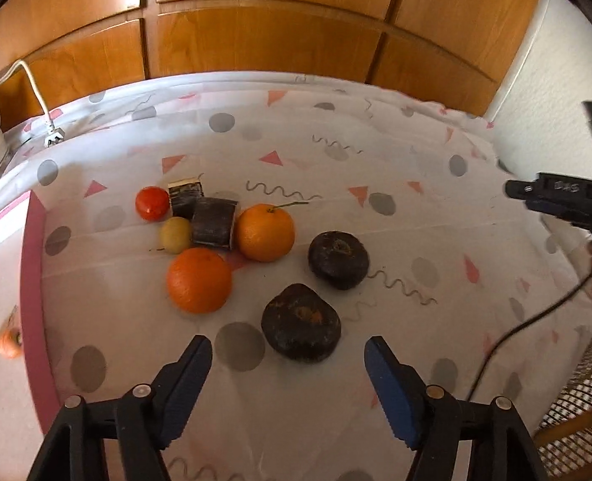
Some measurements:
**Calculate the distance from the patterned cloth seen at (x=374, y=166) to the red fruit seen at (x=152, y=203). A rough figure will do. Don't use digits.**
twenty-three centimetres

**what is distance of the red fruit seen at (x=152, y=203) to the camera
A rough figure will do. Don't use digits.**
seventeen centimetres

**How far does the small yellowish fruit seen at (x=175, y=234) lie from the point of view of this shot? A rough figure will do. Don't use digits.**
sixteen centimetres

**How much extra depth does the patterned cloth seen at (x=374, y=166) have over point (x=389, y=402)? A rough figure will do. Don't use digits.**
twenty-one centimetres

**How much more remote from the camera is point (x=334, y=179) than point (x=316, y=440)? A rough figure will do. Don't use digits.**
fourteen centimetres

**Distance, the small yellowish fruit seen at (x=175, y=234) to point (x=316, y=440)? A rough figure will do. Don't use digits.**
sixteen centimetres

**Can you tell how far point (x=293, y=425) is from the camera? A rough figure will do. Don't use digits.**
twelve centimetres

